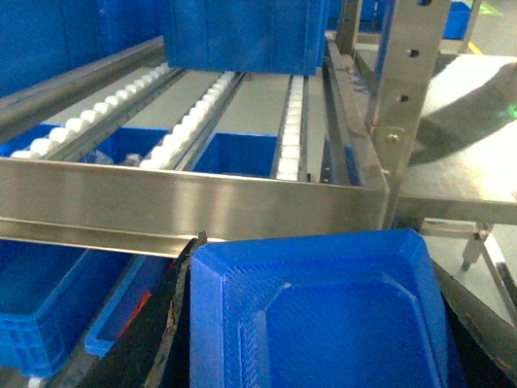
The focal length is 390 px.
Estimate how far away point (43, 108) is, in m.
0.577
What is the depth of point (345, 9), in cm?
100.3
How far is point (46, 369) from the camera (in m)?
0.751
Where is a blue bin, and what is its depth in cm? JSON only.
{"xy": [336, 310], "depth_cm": 6.4}
